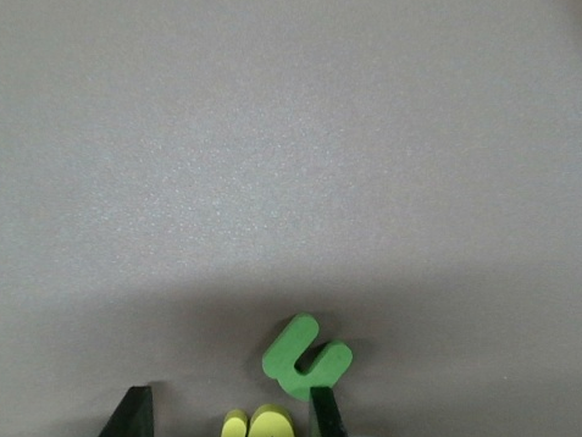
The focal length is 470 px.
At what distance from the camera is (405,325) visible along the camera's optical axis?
166 mm

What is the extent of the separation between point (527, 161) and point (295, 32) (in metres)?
0.10

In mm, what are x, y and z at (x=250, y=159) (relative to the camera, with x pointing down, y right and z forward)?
(-21, -14, 166)

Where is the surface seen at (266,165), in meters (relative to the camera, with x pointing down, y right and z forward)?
(-0.019, -0.009, 0.167)

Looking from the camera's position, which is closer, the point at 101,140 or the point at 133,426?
the point at 133,426

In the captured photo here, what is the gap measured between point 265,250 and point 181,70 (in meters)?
0.07

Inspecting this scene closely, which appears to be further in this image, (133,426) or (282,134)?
(282,134)

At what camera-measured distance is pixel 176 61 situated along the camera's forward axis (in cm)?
16.7

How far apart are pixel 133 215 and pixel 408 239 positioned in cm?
9.6

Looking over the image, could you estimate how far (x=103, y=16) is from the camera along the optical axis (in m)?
0.17

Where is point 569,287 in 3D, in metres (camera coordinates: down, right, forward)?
(0.024, 0.098, 0.171)

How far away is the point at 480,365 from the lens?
0.17 meters

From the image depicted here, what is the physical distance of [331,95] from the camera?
17.0 centimetres

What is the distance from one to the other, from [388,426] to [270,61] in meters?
0.13

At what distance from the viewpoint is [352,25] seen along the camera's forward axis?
0.17m

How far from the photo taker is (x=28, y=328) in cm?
15.6

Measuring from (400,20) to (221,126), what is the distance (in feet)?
0.25

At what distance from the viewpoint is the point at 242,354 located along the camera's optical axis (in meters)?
0.16

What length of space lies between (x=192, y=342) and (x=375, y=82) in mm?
112

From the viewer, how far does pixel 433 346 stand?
6.55 inches
